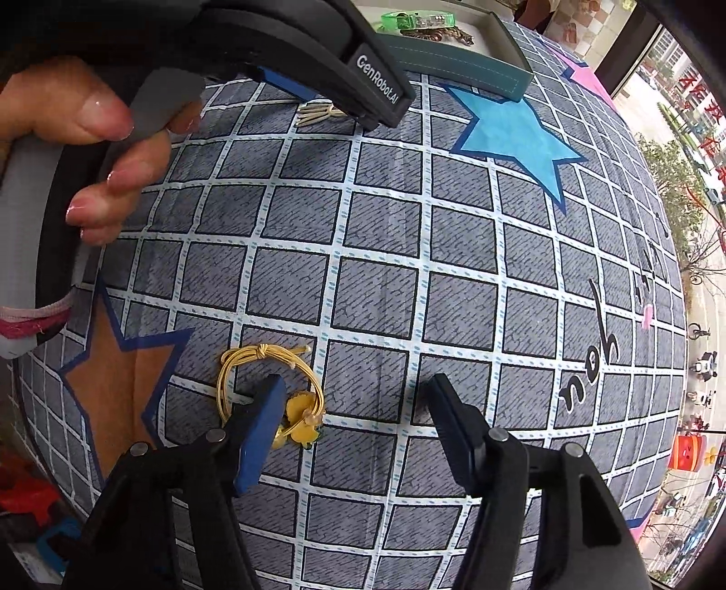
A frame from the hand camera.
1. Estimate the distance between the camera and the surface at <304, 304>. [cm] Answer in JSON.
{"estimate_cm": 13}
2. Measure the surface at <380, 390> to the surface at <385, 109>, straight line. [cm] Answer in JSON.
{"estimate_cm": 12}
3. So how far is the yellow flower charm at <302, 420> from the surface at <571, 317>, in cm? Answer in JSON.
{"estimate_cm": 16}
